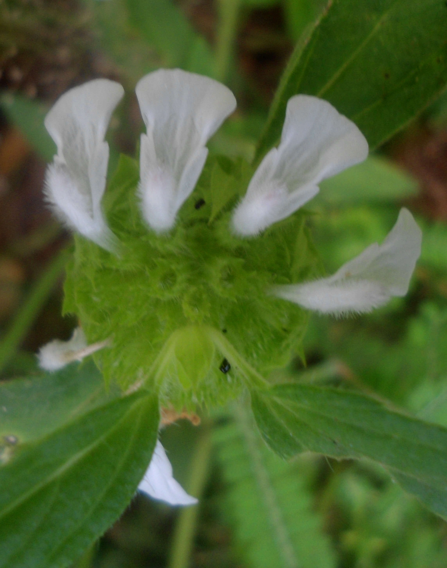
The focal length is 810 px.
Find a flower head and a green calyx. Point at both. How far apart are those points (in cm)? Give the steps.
Flower head: at (205, 240), depth ≈ 6.3 cm
Green calyx: at (190, 292), depth ≈ 6.2 cm
Difference in the image plane ≈ 0.4 cm
Depth difference = 6.3 - 6.2 = 0.1 cm
Straight-line distance = sqrt(difference in the image plane^2 + depth difference^2) = sqrt(0.4^2 + 0.1^2) = 0.4 cm
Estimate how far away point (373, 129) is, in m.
0.072
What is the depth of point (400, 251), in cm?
6.0
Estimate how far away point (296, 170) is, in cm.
5.9
